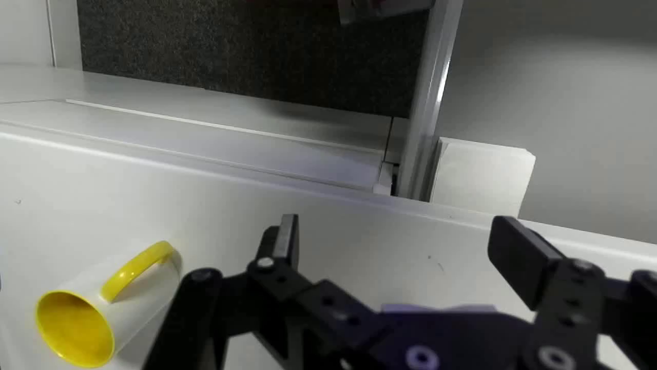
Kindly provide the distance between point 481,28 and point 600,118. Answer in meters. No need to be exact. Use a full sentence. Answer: Point 600,118 lies at a distance from point 481,28 of about 0.18 m.
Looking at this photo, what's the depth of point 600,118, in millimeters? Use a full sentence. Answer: Measured from the camera, point 600,118 is 417 mm away.
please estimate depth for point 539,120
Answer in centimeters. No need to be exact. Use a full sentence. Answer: The camera is separated from point 539,120 by 43 cm.
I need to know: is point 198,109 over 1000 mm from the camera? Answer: no
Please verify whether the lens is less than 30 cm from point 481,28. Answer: no
